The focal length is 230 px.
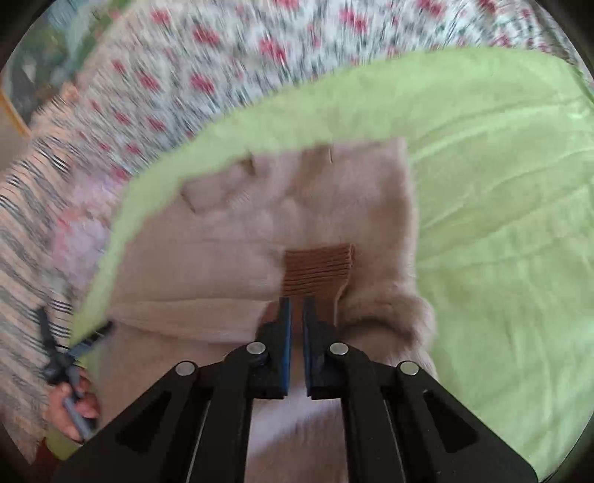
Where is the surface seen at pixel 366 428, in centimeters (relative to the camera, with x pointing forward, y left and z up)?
(4.4, -1.9, -4.7)

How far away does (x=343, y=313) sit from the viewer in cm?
13.0

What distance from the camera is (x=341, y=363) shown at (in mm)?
72

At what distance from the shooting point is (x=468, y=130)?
0.168 m

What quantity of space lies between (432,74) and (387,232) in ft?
0.946

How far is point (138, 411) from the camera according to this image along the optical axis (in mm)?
44

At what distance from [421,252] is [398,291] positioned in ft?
0.168

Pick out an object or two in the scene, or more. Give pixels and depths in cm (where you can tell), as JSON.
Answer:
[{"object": "brown ribbed cuff", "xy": [319, 271], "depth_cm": 15.5}, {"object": "sweater", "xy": [297, 208], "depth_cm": 21.1}, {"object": "striped blanket", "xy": [26, 230]}]

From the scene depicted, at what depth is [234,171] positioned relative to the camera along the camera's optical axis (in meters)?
0.288

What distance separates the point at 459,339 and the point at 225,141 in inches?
15.53

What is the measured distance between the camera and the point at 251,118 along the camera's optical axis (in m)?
0.332

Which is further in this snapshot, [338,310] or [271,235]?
[271,235]

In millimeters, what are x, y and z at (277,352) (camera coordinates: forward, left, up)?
(81, 6, -39)

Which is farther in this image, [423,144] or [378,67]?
[378,67]

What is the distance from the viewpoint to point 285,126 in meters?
0.294

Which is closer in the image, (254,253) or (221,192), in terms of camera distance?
(254,253)

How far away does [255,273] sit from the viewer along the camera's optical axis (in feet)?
0.622

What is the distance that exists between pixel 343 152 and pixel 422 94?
0.150 metres
